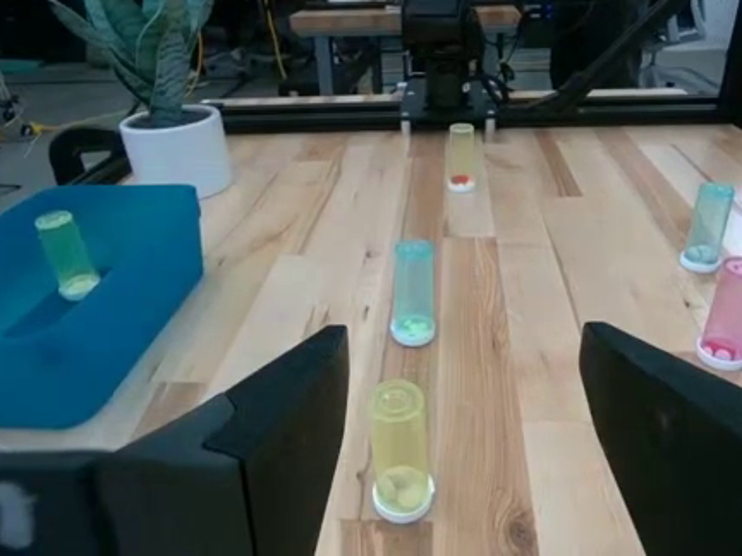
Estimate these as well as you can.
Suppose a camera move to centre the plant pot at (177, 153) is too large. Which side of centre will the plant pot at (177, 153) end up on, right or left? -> right
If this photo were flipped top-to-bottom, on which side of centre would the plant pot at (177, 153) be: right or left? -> left
